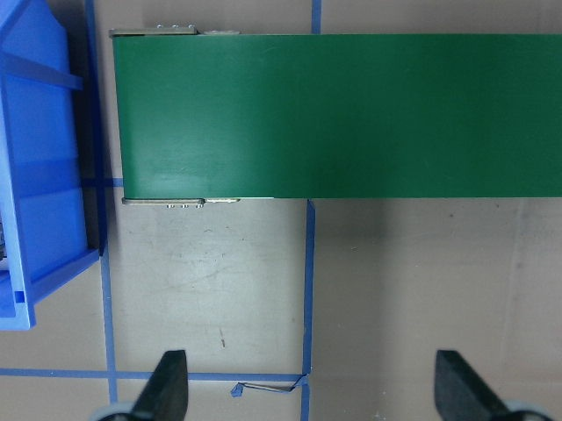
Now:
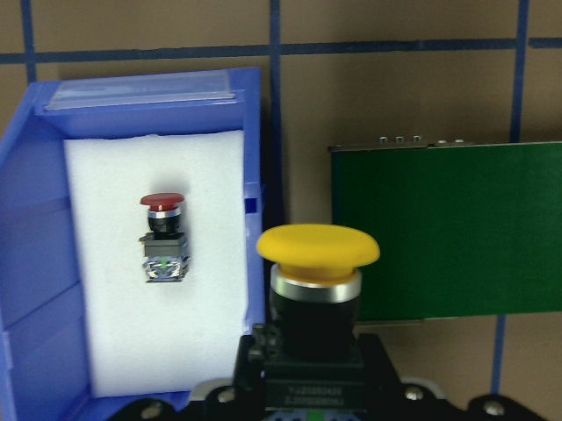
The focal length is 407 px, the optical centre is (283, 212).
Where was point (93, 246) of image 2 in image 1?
out of view
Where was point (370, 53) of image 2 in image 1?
out of view
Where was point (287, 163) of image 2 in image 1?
[104, 60]
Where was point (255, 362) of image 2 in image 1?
moved
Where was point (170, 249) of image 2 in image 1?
out of view
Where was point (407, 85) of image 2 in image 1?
out of view
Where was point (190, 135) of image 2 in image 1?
out of view
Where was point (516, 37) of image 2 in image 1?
out of view
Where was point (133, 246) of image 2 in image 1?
out of view
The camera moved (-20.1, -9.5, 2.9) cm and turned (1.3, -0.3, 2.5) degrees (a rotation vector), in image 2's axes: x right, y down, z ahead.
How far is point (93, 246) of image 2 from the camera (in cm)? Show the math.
Same point in image 1: out of view, so can't triangulate
Estimated depth ≈ 39.4 cm
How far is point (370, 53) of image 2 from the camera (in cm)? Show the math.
Same point in image 1: out of view, so can't triangulate
Estimated depth ≈ 39.7 cm
